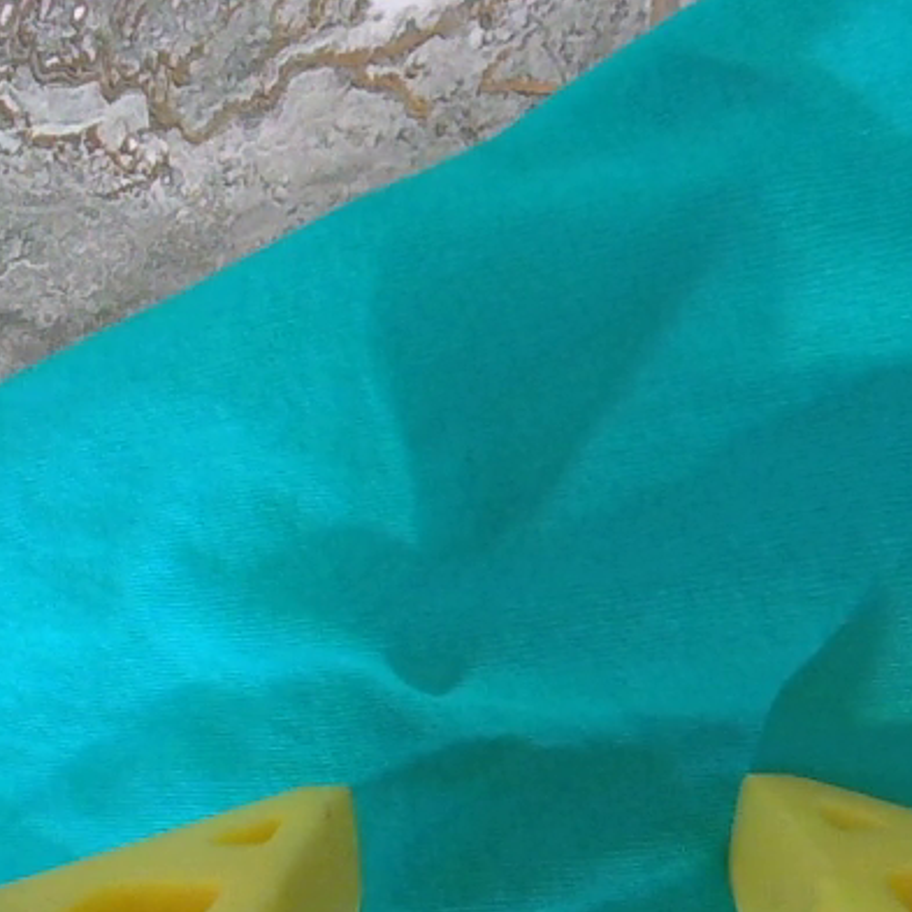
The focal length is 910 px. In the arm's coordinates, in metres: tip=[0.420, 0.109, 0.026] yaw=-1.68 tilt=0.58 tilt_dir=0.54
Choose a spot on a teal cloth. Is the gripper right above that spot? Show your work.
Teal cloth: pixel (799, 409)
Spot straight below the gripper: (575, 801)
Offset right in the picture ≈ 0.025 m
Offset up in the picture ≈ 0.042 m
Picture right, in the arm's axes = (cos(yaw), sin(yaw)) = (cos(-1.68), sin(-1.68)) = (-0.109, -0.994)
Picture up, in the arm's axes = (-sin(yaw), cos(yaw)) = (0.994, -0.109)
Move = offset right * picture right + offset up * picture up = 0.025 * (-0.109, -0.994) + 0.042 * (0.994, -0.109) = (0.039, -0.029) m
New position = tip + move = (0.420, 0.109) + (0.039, -0.029) = (0.459, 0.080) m
Distance to move = sqrt(0.039^2 + (-0.029)^2) = 0.049 m
Lined up (within 0.02 m)? 0.049 >= 0.02, so no
